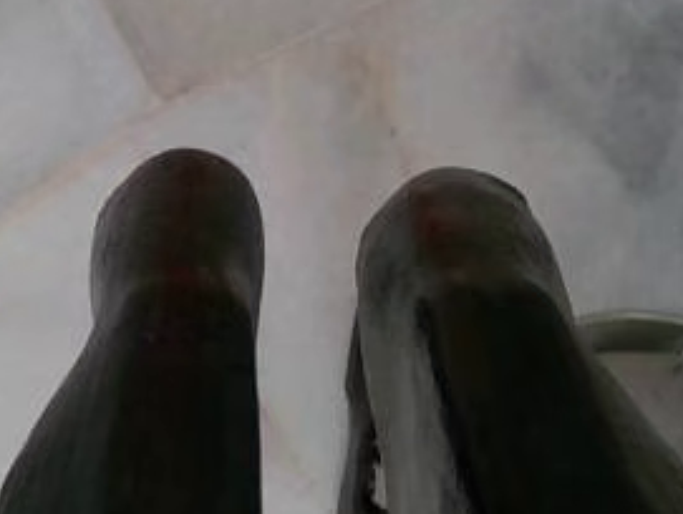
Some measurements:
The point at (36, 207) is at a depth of 64.2 cm.
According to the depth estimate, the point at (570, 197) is 67.6 cm from the camera.
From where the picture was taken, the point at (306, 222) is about 65.9 cm away.
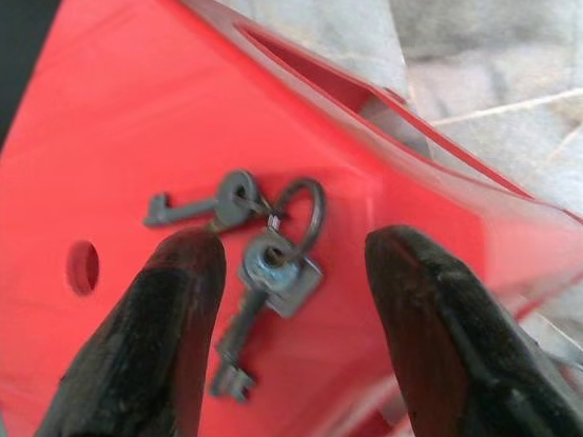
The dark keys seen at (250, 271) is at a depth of 13.9 cm.
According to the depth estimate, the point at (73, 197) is 22.5 cm from the camera.
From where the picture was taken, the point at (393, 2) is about 62.5 cm away.
